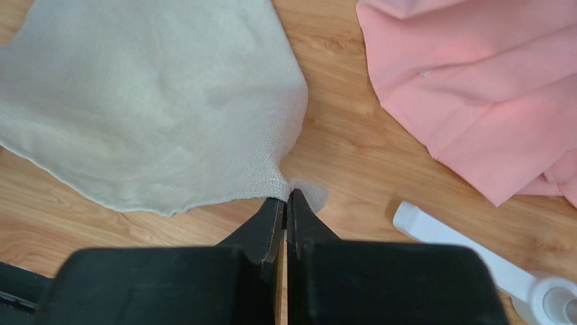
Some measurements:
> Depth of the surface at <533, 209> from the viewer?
About 33 cm.
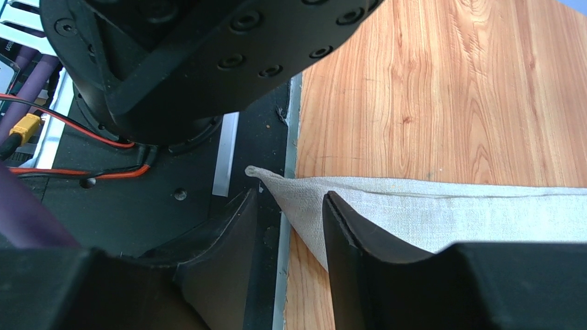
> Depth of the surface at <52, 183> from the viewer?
About 13 cm.
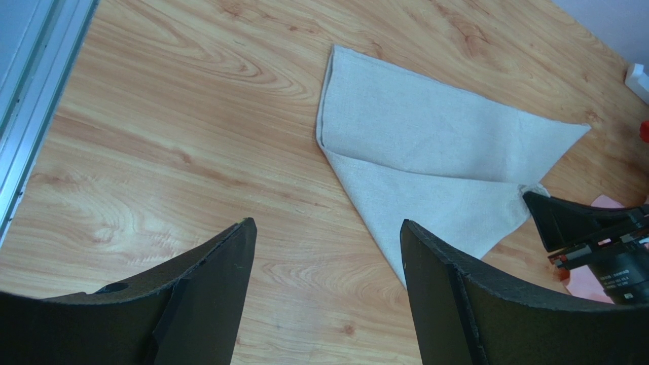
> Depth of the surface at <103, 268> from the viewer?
About 30 cm.
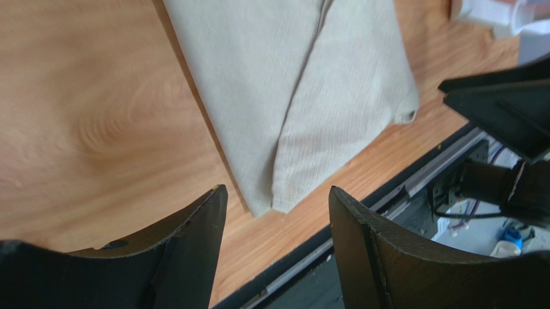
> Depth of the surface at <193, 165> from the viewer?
About 20 cm.
